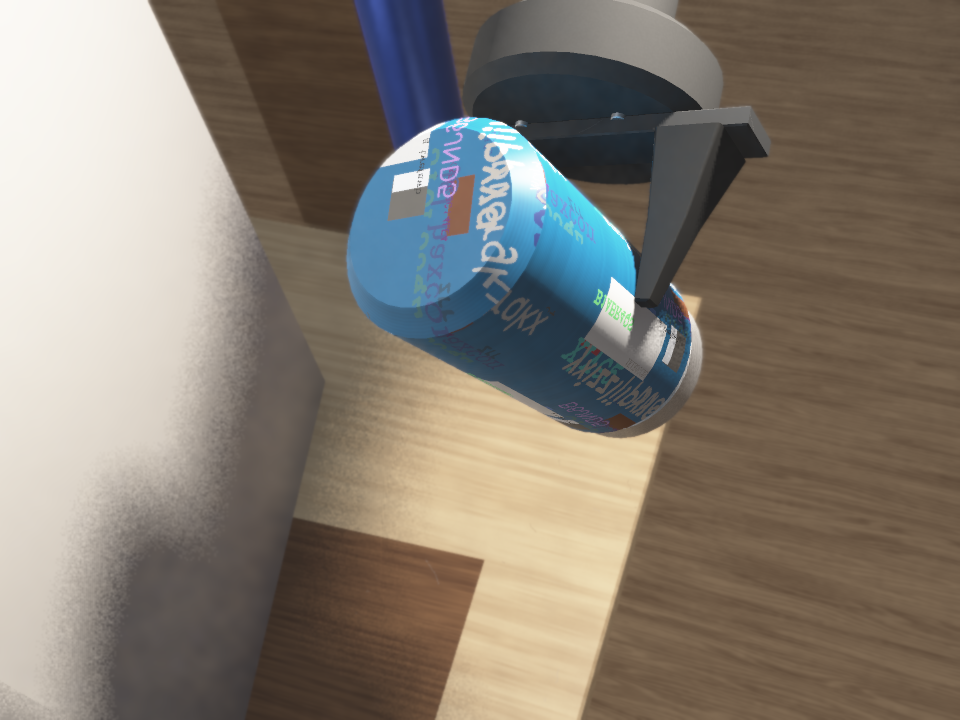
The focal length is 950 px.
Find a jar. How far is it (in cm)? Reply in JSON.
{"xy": [518, 282], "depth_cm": 22.7}
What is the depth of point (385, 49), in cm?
54.8
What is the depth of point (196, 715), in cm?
53.3
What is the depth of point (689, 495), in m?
1.67
